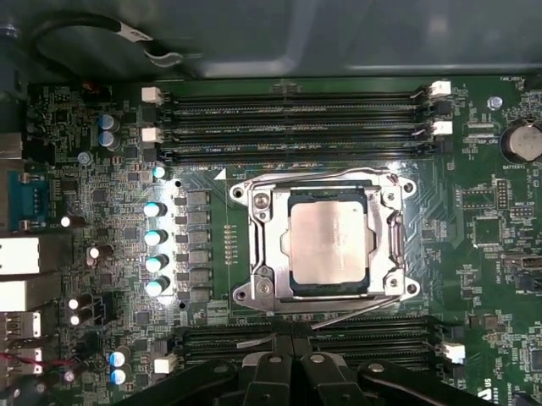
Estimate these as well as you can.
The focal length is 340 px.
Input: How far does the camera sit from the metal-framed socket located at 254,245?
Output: Approximately 18.0 cm
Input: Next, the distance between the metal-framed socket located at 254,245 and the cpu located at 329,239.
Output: Approximately 4.0 cm
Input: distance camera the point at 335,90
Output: Approximately 18.7 cm
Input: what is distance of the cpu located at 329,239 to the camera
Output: Approximately 17.8 cm
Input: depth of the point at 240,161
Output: Approximately 18.4 cm
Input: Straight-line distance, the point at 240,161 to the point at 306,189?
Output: Approximately 3.9 cm
